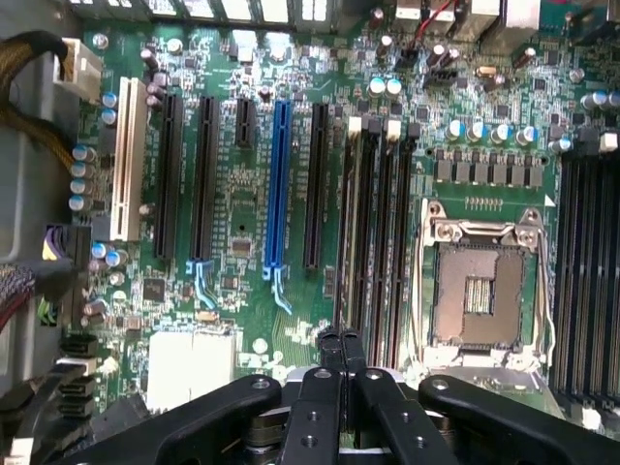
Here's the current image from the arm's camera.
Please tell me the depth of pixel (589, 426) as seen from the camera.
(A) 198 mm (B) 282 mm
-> (A) 198 mm
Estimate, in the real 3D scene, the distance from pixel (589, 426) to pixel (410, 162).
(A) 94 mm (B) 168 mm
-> (B) 168 mm
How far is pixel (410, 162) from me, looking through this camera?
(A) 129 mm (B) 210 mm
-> (B) 210 mm
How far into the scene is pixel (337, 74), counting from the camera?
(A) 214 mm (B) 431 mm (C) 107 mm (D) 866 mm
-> (A) 214 mm
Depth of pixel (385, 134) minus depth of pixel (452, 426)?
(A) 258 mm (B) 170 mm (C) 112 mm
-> (C) 112 mm
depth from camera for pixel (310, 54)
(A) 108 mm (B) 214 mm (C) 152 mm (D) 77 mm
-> (B) 214 mm
